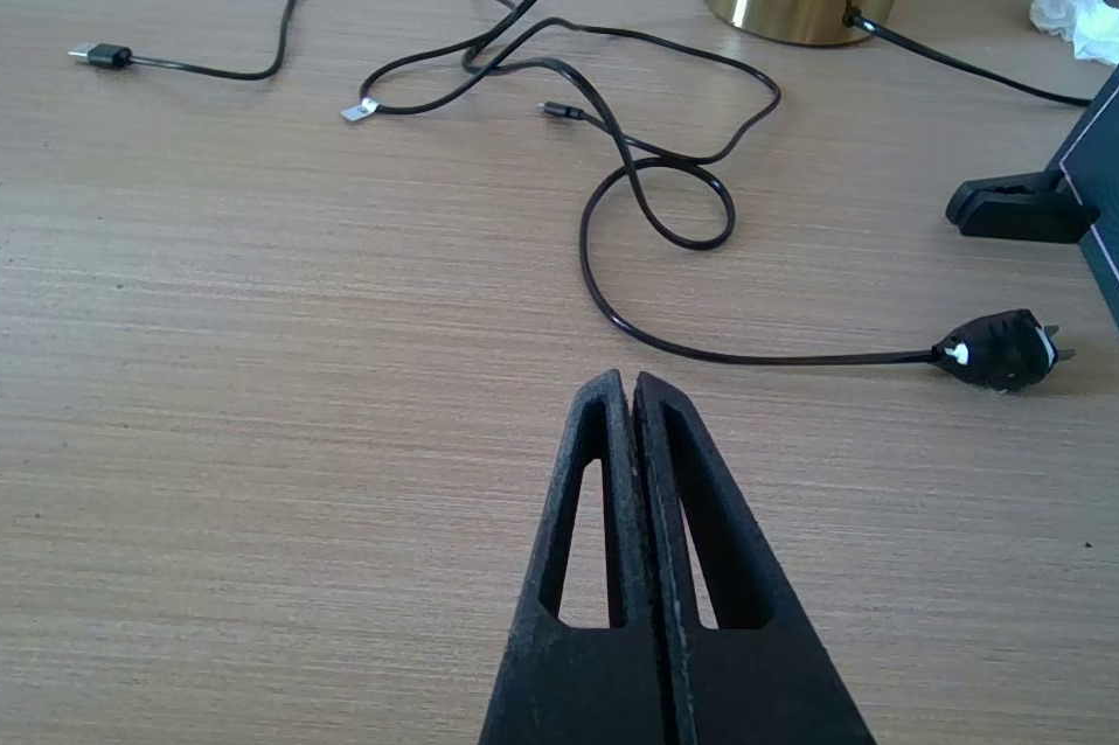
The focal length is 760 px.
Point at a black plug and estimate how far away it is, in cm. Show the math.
Pixel: (1001, 354)
Edge pixels: (945, 371), (1054, 335)
Span in pixels = √((1054 - 945)² + (371 - 335)²) = 115 px
Real span ≈ 4.4 cm
Distance from the camera = focal length · real span / span in pixels = 760 · 4.4 / 115 = 29.1 cm
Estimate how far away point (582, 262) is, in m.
0.32
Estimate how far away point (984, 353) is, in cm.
28.7
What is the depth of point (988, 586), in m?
0.25
